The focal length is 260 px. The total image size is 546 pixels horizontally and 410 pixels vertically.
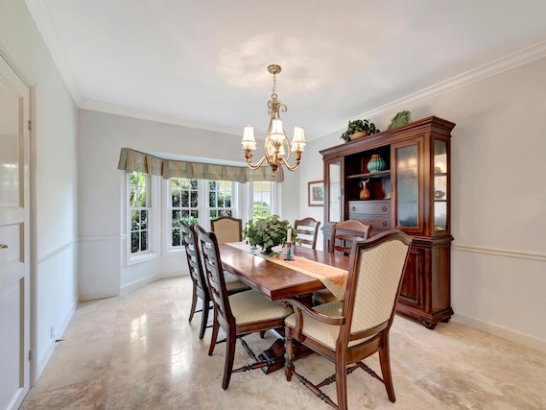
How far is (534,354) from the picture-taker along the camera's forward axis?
2118mm

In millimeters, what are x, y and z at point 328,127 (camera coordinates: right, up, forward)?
(928, 1295, 4308)

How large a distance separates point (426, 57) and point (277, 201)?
3.32 meters

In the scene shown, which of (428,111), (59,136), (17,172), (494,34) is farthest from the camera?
(428,111)

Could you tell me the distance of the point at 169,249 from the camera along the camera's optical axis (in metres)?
4.40

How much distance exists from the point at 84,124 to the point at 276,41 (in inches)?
108

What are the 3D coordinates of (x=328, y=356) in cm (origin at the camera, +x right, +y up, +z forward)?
(32, -87, 148)

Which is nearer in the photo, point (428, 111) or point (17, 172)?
point (17, 172)

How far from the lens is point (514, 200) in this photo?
233 cm

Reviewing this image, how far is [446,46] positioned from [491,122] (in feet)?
2.93

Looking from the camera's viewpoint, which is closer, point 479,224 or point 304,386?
point 304,386

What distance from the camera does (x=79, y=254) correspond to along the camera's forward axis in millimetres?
3279

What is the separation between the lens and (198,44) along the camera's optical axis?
2147 millimetres

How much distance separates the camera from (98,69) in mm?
2585

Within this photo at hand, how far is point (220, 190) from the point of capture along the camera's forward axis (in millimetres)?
4885

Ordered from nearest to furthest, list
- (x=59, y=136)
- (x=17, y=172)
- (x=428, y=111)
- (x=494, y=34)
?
(x=17, y=172)
(x=494, y=34)
(x=59, y=136)
(x=428, y=111)

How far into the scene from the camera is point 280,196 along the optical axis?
5069mm

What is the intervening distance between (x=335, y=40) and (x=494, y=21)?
1.13m

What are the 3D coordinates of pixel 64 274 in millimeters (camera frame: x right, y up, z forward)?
(-2114, -702, 2649)

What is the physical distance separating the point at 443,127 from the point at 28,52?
11.5 feet

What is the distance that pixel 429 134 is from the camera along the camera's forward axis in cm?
256

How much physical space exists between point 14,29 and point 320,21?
1.92 metres
